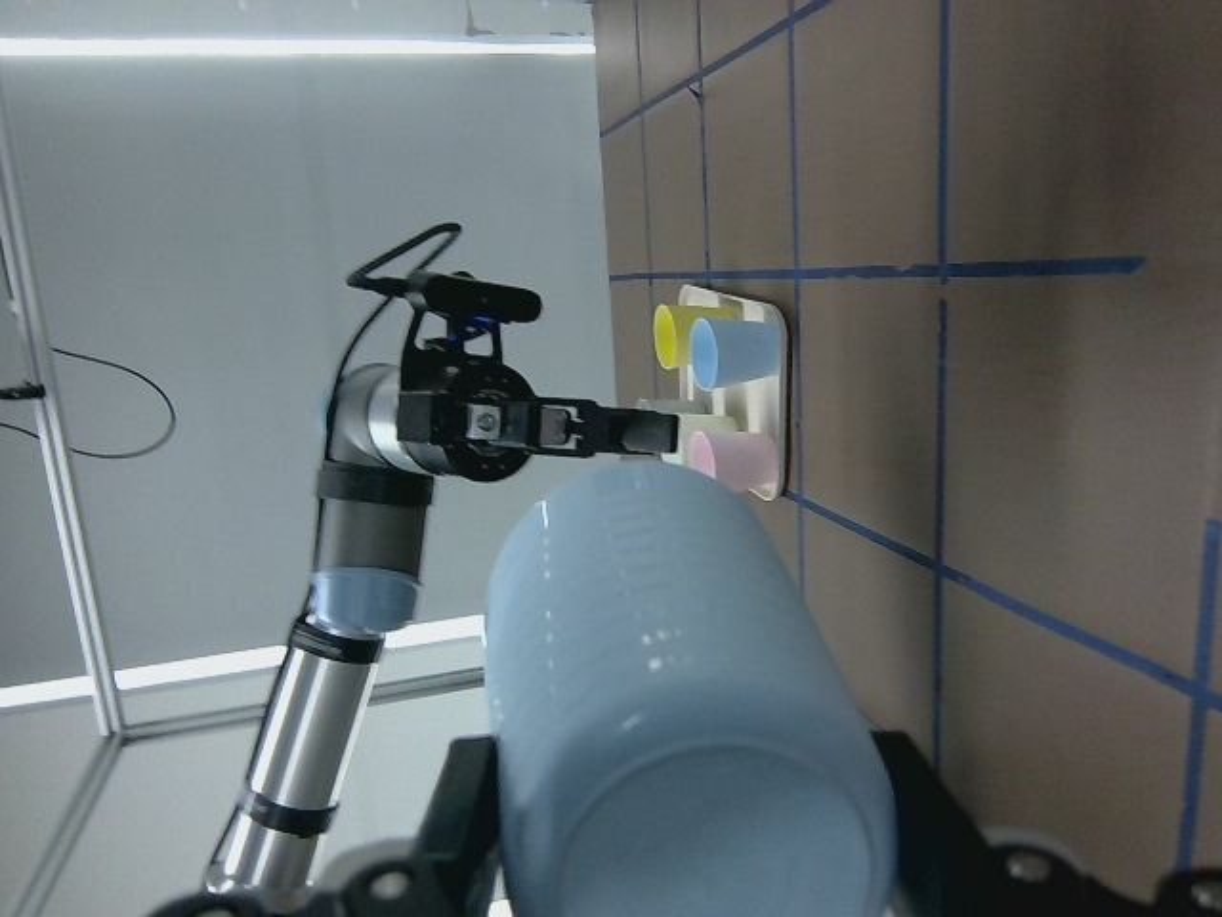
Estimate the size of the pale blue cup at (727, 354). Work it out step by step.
Physical size ≈ 9.8 cm
Endpoints: (692, 354), (779, 354)
Size in pixels = 779 - 692 = 87 px
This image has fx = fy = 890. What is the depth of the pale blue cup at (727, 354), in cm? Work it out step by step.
Distance from the camera = focal length × physical size / size in pixels = 890 × 9.8 / 87 = 100.3 cm
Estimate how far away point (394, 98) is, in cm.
195.1
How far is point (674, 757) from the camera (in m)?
0.118
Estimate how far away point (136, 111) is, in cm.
184.5
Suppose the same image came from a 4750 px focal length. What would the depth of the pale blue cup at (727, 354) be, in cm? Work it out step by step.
Distance from the camera = focal length × physical size / size in pixels = 4750 × 9.8 / 87 = 535.1 cm
